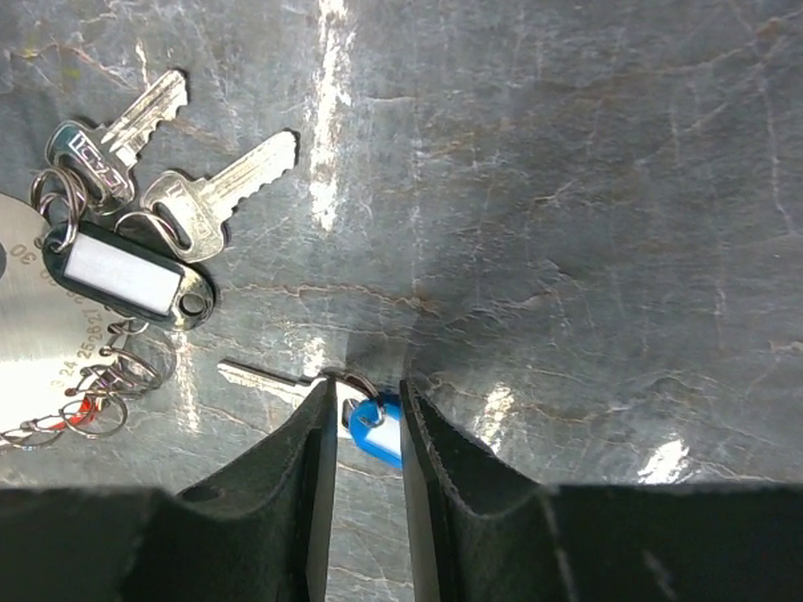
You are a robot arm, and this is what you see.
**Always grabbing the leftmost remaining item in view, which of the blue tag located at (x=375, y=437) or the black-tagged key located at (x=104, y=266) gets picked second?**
the blue tag

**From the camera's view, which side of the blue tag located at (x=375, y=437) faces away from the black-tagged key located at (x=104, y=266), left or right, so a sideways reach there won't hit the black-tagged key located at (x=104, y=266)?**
right

